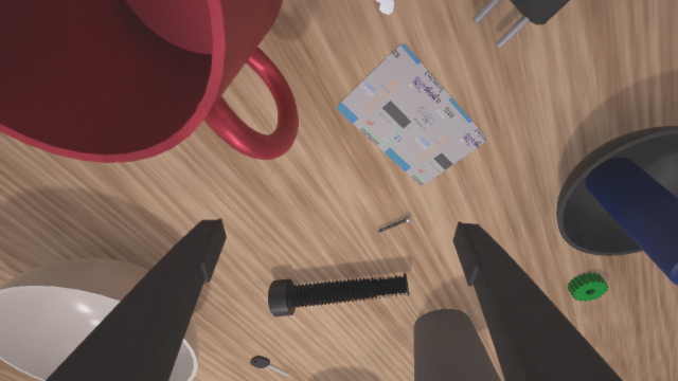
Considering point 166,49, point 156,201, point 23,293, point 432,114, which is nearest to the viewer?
point 166,49

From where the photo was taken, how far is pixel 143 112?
134 millimetres

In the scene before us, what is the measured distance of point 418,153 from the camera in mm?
236

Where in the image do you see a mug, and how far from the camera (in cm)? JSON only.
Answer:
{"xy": [135, 75], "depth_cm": 15.5}

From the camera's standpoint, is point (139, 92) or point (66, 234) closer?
point (139, 92)

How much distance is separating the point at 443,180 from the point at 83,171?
10.08 inches

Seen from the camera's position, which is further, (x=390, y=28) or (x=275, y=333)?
(x=275, y=333)

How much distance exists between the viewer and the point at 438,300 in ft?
1.09

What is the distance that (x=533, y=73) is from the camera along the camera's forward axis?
0.668 feet

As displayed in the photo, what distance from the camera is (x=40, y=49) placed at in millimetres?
128

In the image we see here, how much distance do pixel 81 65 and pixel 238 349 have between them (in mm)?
340

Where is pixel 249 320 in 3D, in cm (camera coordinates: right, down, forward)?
(-9.1, 13.2, 35.7)

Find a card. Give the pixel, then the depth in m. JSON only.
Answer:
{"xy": [411, 116], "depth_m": 0.220}

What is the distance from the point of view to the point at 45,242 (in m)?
0.29

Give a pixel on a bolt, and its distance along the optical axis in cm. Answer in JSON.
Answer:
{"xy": [396, 223], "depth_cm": 27.0}

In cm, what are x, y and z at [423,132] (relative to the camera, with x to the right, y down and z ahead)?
(5.4, -3.7, 22.7)

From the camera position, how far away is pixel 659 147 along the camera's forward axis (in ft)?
0.74

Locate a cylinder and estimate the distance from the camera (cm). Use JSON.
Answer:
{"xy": [640, 210], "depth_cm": 19.9}

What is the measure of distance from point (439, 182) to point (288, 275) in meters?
0.16

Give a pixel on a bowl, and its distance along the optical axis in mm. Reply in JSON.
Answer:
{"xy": [586, 211], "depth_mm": 256}

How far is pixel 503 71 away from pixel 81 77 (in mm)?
207

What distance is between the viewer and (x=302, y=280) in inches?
12.55

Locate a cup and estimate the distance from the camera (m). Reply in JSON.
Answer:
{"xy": [450, 348], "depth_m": 0.303}
